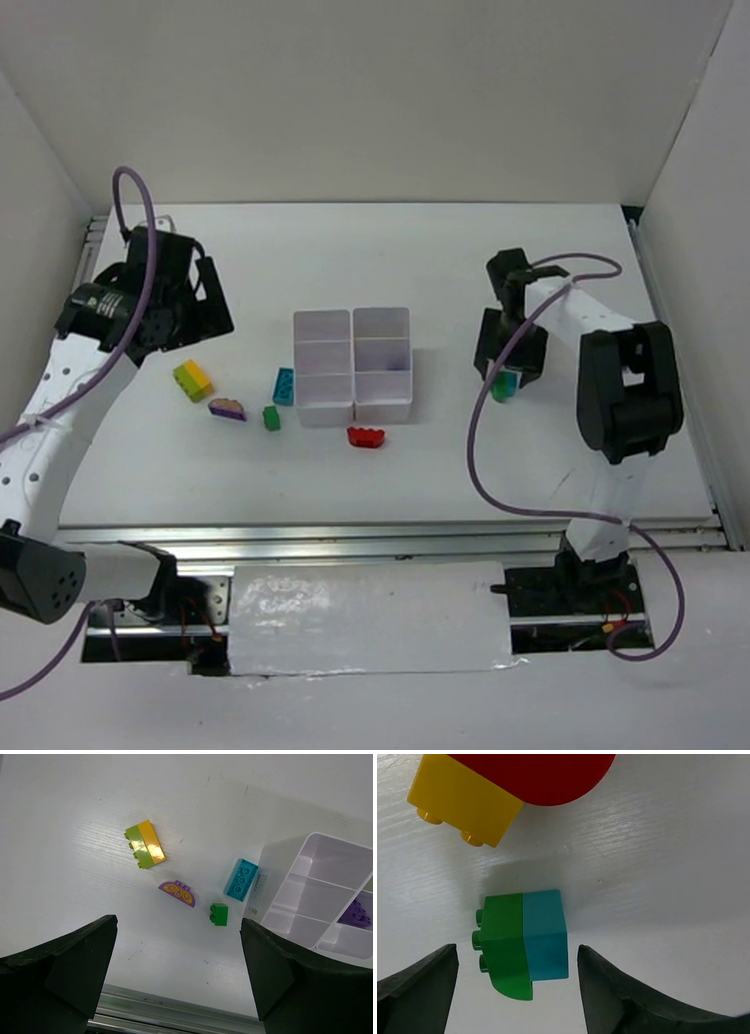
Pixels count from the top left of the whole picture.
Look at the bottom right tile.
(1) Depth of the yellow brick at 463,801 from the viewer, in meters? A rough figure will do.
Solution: 0.09
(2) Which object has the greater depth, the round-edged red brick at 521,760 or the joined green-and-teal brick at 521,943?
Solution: joined green-and-teal brick
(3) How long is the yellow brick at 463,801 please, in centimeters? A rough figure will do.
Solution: 3
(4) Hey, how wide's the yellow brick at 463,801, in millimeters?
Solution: 18
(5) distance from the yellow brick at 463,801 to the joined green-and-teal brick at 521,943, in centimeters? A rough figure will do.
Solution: 6
